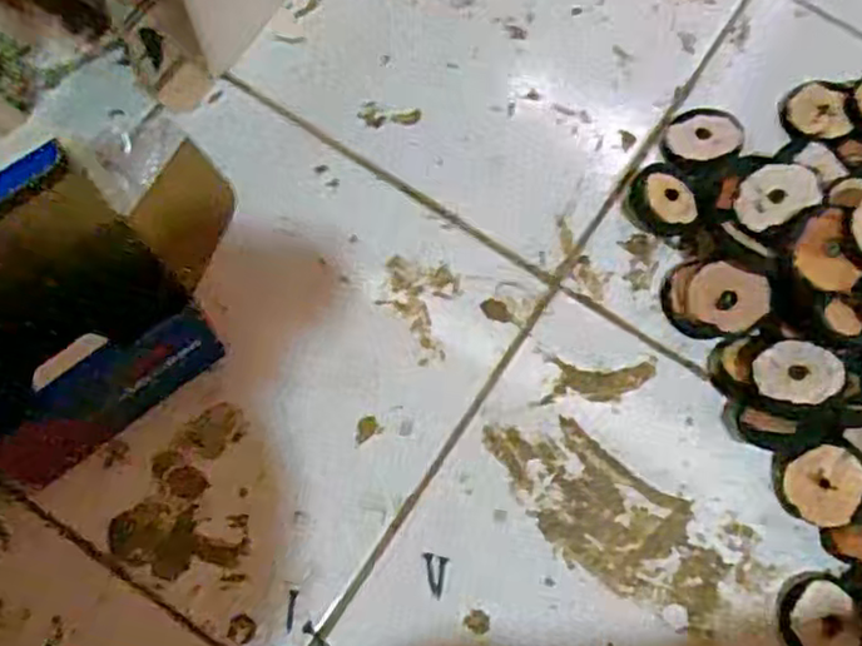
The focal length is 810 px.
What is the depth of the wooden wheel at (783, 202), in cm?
48.9
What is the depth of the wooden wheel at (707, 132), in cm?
56.2
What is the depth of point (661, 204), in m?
0.54
